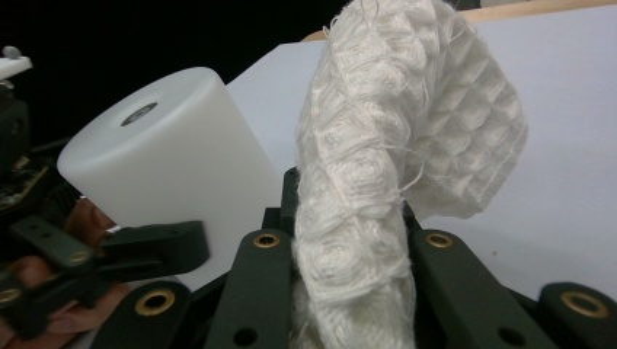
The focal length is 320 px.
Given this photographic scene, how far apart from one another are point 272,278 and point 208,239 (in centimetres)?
10.5

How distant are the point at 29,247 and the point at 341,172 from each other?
0.160 metres

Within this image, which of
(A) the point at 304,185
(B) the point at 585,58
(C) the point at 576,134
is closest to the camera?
(A) the point at 304,185

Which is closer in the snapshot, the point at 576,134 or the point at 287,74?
the point at 576,134

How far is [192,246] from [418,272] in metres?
0.105

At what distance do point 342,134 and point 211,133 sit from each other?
89 mm

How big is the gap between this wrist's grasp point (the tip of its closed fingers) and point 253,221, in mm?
70

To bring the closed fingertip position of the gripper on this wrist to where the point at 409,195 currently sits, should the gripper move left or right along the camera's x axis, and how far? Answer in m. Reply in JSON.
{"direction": "right", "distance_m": 0.026}

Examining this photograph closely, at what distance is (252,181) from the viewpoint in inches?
6.53

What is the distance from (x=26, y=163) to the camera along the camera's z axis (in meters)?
0.171

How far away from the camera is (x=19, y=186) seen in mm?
158

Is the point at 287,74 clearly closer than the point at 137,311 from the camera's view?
No

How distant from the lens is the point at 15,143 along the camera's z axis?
0.522ft

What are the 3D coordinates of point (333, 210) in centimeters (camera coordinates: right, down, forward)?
(0.5, 0.7, 6.5)

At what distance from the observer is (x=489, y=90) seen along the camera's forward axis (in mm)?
97

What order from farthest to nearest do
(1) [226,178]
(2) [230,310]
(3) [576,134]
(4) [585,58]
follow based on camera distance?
(4) [585,58]
(3) [576,134]
(1) [226,178]
(2) [230,310]

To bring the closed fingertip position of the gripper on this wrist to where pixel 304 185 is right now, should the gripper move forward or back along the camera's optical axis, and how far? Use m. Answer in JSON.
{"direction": "back", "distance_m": 0.036}

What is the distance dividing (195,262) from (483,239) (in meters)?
0.146

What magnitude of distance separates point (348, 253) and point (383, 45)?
1.99 inches

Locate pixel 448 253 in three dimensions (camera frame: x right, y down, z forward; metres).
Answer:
(0.032, 0.018, 0.071)

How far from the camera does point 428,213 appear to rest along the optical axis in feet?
0.392

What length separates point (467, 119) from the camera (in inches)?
3.87

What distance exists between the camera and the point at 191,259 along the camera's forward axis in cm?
14.3

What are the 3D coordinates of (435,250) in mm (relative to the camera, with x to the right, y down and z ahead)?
(29, 18, 72)

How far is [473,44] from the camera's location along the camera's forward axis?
9.1 centimetres

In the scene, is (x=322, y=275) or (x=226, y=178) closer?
(x=322, y=275)

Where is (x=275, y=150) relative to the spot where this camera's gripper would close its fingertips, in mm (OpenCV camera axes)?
(-41, -30, 204)
